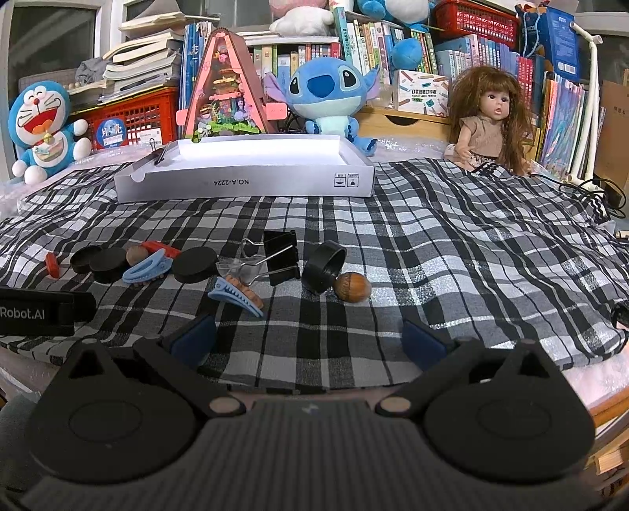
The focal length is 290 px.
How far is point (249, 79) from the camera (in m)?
0.455
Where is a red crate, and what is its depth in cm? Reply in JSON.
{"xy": [151, 111], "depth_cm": 54.2}
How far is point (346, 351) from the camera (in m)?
0.142
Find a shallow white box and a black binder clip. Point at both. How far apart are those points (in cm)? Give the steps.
Shallow white box: pixel (287, 166), depth ~ 29.3 cm
Black binder clip: pixel (280, 258), depth ~ 18.2 cm
Gap across the image ~ 9.2 cm
Depth gap = 29.3 - 18.2 = 11.1 cm
Distance = sqrt(gap across the image**2 + depth gap**2) = sqrt(9.2**2 + 11.1**2) = 14.4 cm
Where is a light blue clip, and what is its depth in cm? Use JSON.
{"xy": [223, 291], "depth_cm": 16.3}
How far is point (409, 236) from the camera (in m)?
0.246
